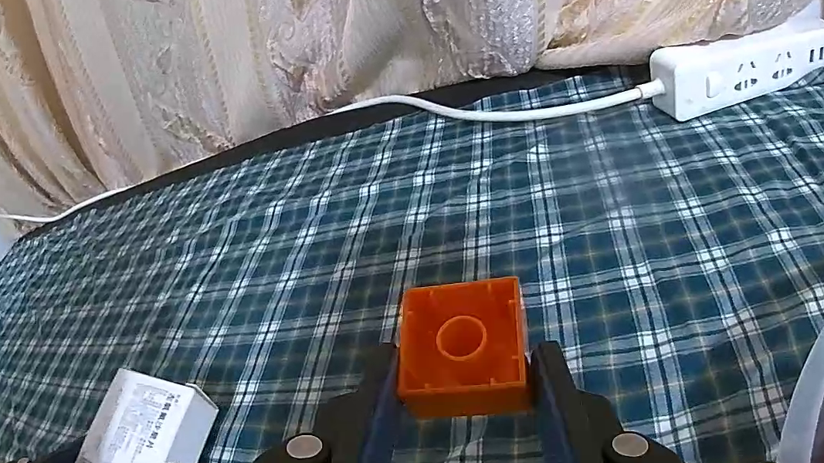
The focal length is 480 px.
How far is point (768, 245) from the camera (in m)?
0.196
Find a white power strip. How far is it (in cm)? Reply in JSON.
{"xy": [732, 70], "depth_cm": 28.0}
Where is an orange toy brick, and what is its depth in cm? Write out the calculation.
Location: (462, 335)
Endpoints: (456, 284), (465, 414)
Span in pixels = √((465 - 456)² + (414 - 284)²) = 130 px
Physical span ≈ 3.4 cm
Depth = focal length × physical span / span in pixels = 480 × 3.4 / 130 = 12.6 cm
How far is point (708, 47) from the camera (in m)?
0.277
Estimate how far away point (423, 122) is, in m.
0.384
